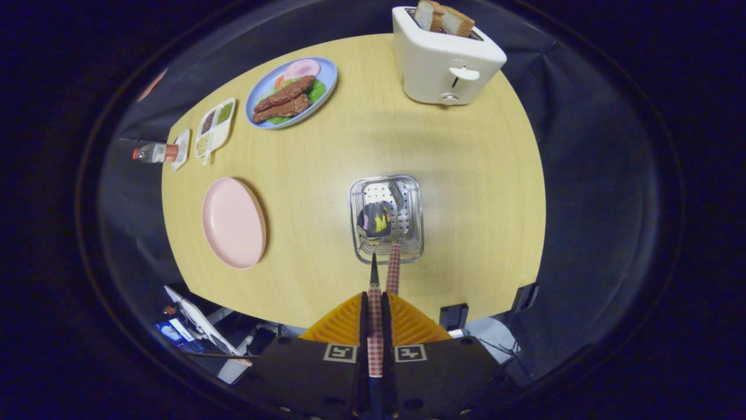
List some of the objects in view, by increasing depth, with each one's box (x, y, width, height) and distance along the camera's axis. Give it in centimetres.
- red checkered fork: [386, 243, 16, 52]; 14.9 cm
- brown cooked meat: [254, 75, 61, 38]; 23.8 cm
- brown cooked meat: [253, 93, 58, 31]; 24.8 cm
- green lettuce leaf: [267, 78, 59, 47]; 26.6 cm
- metal wire basket: [349, 175, 75, 89]; 29.2 cm
- pink plate: [202, 177, 64, 93]; 32.1 cm

